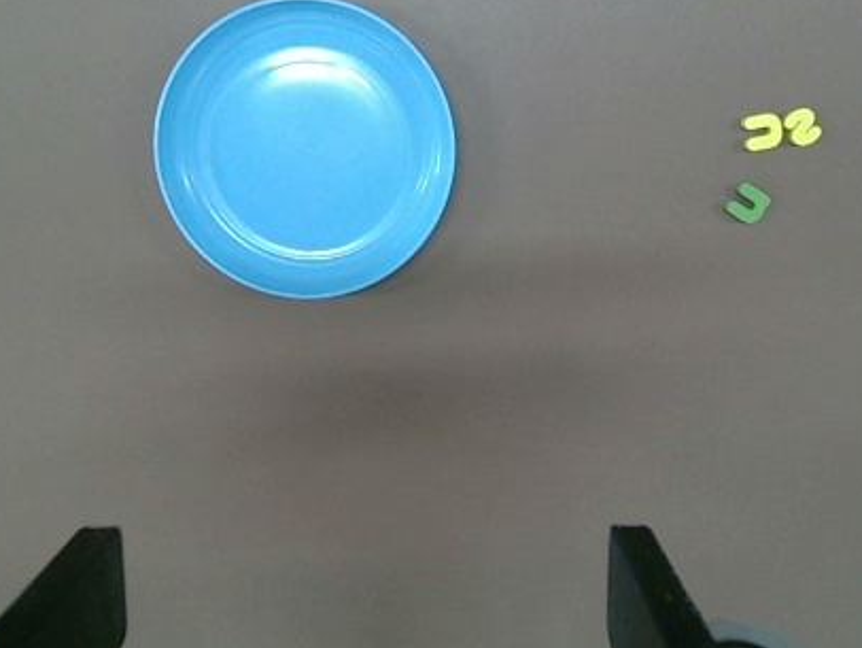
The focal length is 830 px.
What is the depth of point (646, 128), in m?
0.555
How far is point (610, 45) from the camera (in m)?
0.546
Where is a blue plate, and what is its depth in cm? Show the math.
Position in the image: (302, 122)
Endpoints: (156, 146), (453, 146)
Apparent size = 453 - 156 = 297 px
True size ≈ 19.5 cm
Distance from the camera = focal length * true size / apparent size = 830 * 19.5 / 297 = 54.5 cm
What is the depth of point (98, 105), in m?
0.559
